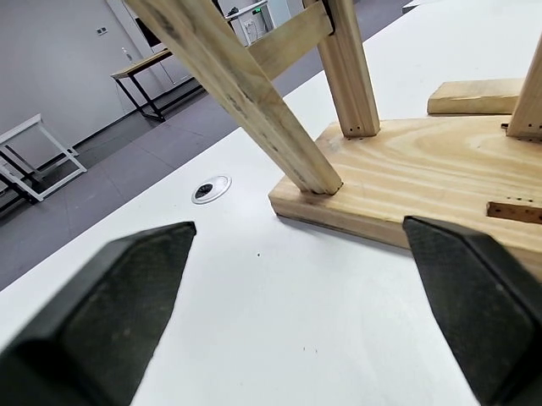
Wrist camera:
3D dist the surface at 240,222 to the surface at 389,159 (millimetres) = 164
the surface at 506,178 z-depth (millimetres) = 174
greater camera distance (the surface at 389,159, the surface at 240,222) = surface at 240,222
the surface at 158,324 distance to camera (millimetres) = 72
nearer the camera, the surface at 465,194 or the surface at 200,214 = surface at 465,194
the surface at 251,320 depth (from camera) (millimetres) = 198
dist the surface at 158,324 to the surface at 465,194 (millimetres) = 197
